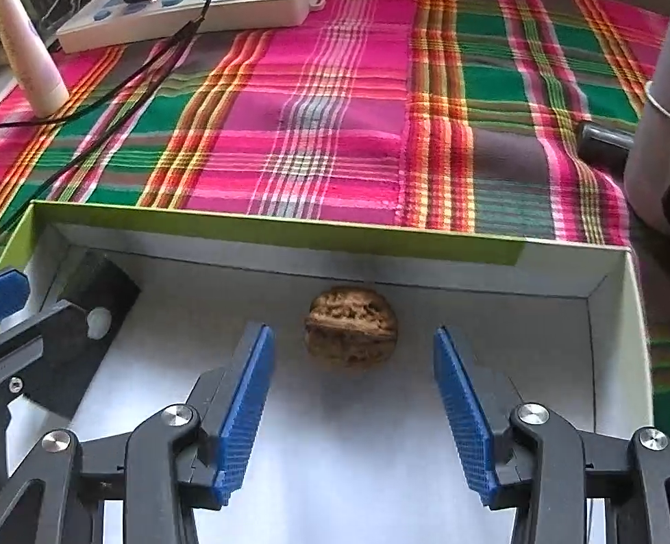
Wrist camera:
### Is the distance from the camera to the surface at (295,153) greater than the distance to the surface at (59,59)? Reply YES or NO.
NO.

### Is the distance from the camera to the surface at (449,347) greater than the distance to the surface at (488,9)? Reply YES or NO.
NO.

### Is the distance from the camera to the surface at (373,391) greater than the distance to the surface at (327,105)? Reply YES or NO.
NO.

